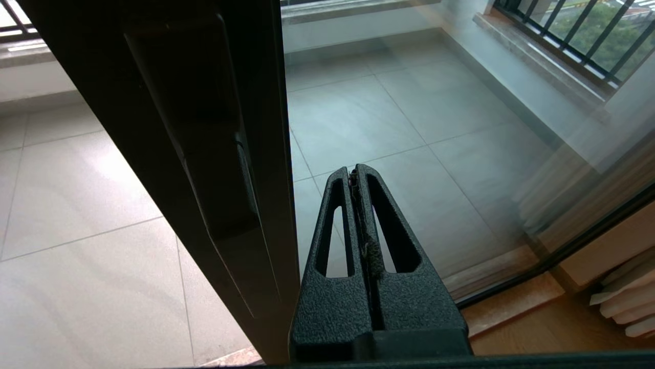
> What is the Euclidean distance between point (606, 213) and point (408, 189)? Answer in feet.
2.5
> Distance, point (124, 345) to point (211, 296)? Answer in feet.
1.1
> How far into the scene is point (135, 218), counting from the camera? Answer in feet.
4.7
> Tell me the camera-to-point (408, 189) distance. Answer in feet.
5.4
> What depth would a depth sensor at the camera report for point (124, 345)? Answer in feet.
3.8
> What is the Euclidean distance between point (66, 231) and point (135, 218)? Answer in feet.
0.9
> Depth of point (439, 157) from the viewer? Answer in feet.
5.7
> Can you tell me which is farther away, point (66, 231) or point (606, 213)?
point (66, 231)
